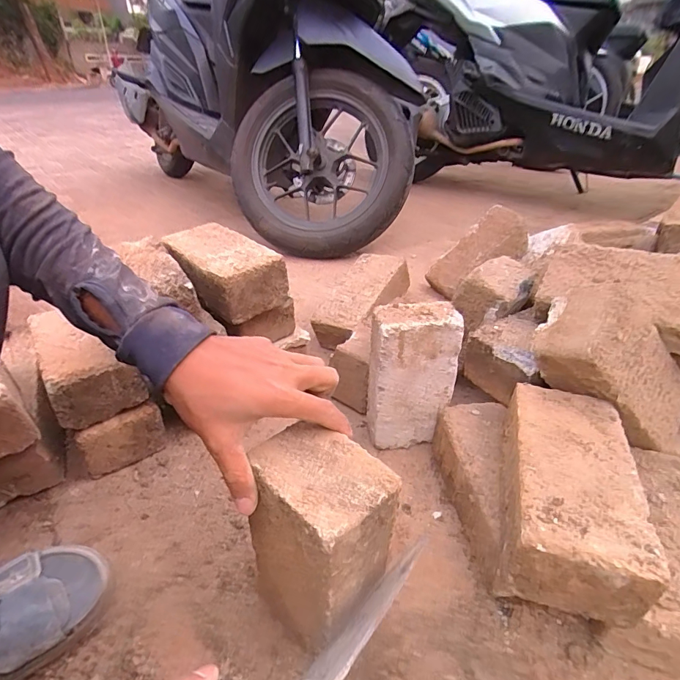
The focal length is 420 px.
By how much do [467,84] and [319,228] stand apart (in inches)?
35.79

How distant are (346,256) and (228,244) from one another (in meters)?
0.612

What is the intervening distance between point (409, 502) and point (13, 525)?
1.590 ft

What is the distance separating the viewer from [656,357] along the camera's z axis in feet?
1.577

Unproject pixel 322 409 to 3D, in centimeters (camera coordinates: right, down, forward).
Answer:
(-1.4, 5.5, 33.4)

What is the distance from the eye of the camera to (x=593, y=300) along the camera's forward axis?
18.04 inches

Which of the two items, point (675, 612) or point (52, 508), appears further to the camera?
point (52, 508)

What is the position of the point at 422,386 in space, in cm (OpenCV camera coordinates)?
(10.8, 6.1, 55.4)

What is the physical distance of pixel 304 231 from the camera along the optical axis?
1.206 meters

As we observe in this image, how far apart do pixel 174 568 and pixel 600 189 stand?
2.142 m

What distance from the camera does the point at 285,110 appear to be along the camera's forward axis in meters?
1.194

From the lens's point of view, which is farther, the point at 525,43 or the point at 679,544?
the point at 525,43

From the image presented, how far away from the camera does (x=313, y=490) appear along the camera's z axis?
30.0cm

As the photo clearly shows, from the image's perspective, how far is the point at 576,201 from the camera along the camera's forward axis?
189.6 centimetres

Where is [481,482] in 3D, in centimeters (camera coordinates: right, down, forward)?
(15.6, 15.8, 46.8)

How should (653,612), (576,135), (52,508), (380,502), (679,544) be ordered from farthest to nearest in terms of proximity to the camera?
(576,135)
(52,508)
(679,544)
(653,612)
(380,502)

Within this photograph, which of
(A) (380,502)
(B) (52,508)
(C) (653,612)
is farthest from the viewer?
(B) (52,508)

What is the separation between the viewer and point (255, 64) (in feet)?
3.901

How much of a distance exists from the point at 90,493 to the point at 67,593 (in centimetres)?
15.7

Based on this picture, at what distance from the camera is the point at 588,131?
1332 mm

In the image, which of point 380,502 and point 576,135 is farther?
point 576,135

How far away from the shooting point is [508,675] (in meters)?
0.385

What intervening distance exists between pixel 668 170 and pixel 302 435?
1637 mm
